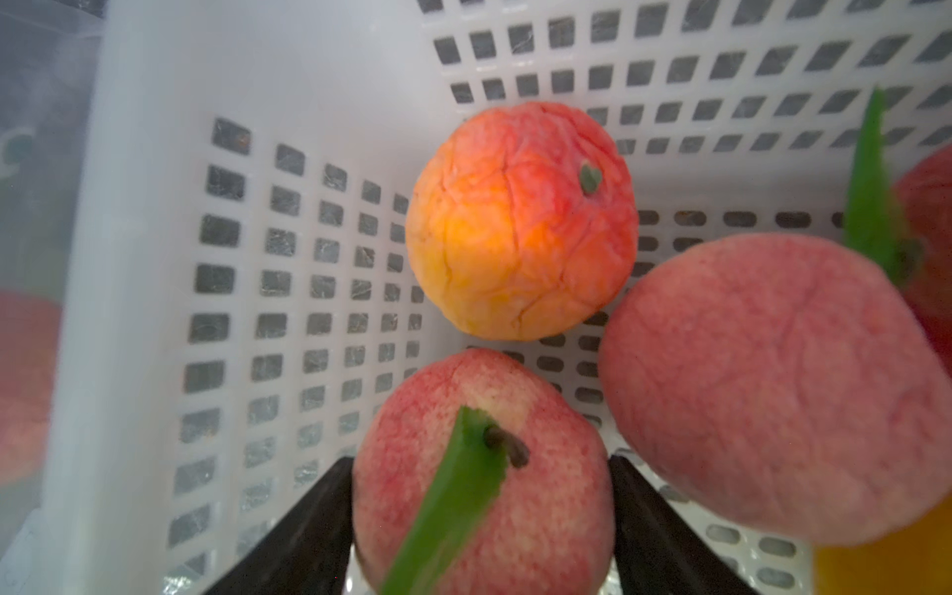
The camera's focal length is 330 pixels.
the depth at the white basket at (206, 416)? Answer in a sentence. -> I'd estimate 7.6 cm.
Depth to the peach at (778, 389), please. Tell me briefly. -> Somewhere near 5.9 cm.
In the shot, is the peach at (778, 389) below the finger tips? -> Nope.
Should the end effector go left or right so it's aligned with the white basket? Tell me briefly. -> My answer: left.
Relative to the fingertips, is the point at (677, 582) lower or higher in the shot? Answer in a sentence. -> In the shot, the point at (677, 582) appears lower than the fingertips.
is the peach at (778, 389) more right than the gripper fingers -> yep
